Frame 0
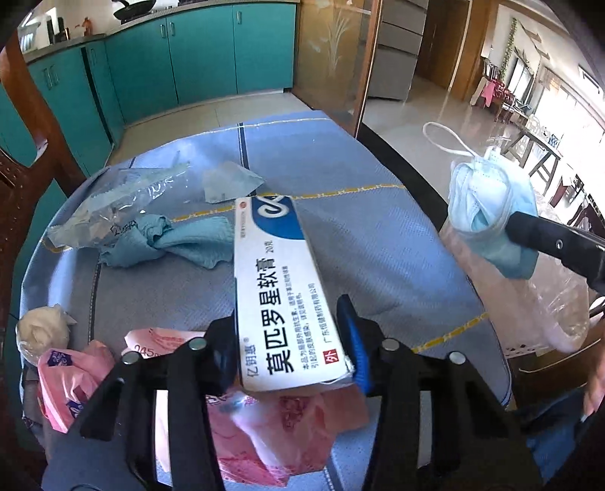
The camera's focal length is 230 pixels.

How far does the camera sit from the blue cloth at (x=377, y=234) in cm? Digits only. 18.3
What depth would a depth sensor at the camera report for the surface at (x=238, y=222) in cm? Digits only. 13.9
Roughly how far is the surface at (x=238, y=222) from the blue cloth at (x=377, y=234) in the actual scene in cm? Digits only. 11.2
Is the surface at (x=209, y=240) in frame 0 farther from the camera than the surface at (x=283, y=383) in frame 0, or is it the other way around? surface at (x=209, y=240) in frame 0
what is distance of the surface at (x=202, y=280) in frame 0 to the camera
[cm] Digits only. 15.8
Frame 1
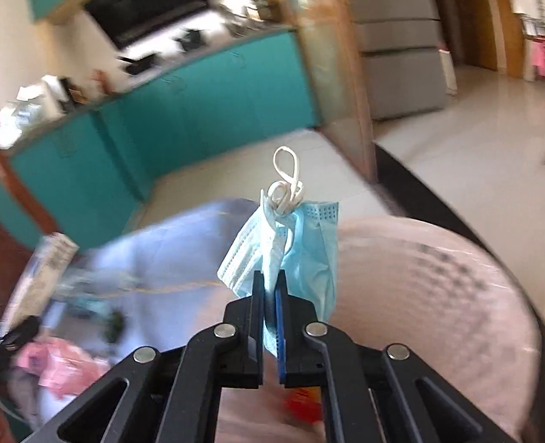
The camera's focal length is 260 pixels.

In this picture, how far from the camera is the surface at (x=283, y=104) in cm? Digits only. 161.8
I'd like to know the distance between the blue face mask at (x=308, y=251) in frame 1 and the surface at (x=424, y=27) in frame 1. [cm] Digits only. 196.1
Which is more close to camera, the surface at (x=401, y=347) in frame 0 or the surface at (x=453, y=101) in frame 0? surface at (x=401, y=347) in frame 0
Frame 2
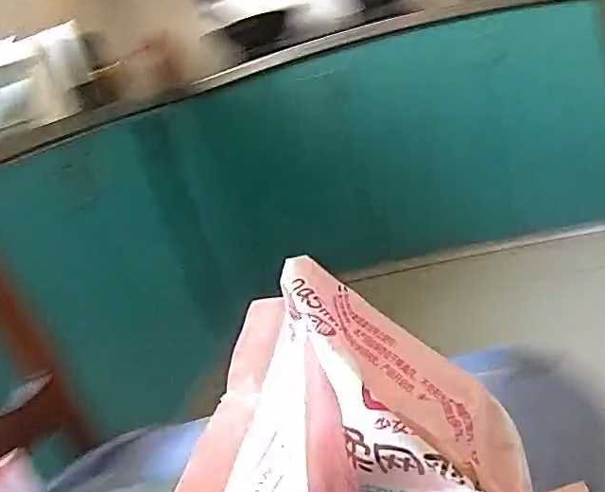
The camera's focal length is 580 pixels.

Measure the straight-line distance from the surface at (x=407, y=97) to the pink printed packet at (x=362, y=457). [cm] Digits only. 165.1
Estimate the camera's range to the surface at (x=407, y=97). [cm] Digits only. 166.2
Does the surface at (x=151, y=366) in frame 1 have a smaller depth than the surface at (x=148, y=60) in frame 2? yes
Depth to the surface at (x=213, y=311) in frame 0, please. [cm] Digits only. 14.6
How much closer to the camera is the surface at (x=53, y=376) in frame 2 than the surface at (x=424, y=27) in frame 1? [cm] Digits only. 66.5
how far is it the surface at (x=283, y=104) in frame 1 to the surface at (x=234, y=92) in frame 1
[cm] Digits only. 33.0
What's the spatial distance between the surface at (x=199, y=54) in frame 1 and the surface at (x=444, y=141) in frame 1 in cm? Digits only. 157.7
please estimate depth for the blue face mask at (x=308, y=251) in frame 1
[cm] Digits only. 12.9
